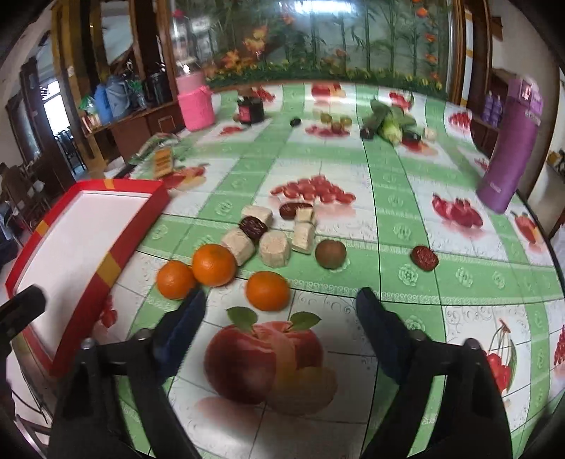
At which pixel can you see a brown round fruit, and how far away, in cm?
(329, 253), 16.4 cm

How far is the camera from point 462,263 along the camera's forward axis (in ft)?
0.526

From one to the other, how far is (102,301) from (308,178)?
27.6 cm

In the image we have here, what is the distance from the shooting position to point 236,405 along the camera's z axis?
10.5cm

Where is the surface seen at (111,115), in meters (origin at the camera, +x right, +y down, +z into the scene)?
(-1.246, -0.870, 1.065)

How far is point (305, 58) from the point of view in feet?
3.120

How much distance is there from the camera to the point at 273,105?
0.512 metres

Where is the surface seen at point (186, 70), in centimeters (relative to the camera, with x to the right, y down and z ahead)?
(-20.9, -36.4, 35.3)

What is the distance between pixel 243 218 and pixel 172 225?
0.100 meters

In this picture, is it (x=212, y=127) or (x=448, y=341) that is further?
(x=212, y=127)

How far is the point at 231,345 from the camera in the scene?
0.440ft

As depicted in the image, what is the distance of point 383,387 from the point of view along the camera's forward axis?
10.4cm

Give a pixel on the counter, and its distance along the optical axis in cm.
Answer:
(389, 197), 23.2 cm

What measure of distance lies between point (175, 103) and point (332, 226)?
146.0 cm

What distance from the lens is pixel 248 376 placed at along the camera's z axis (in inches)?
4.69

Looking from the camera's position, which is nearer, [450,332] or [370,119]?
[450,332]

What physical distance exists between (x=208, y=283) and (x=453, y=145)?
56.3 cm

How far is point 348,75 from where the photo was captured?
0.947m

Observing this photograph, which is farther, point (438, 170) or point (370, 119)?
point (370, 119)
